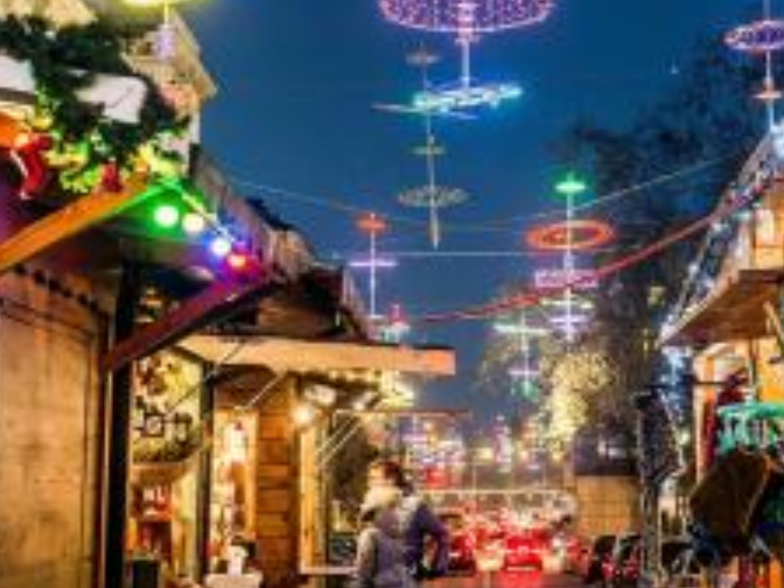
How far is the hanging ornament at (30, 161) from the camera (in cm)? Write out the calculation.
Edge pixels: (30, 130), (31, 199)
Real size ≈ 25.1 cm
Size in the image = √((31 − 30)² + (199 − 130)²) = 69 px
Focal length ≈ 1610 px
Depth = focal length × real size ÷ size in the image = 1610 × 25.1 ÷ 69 = 585.7 cm
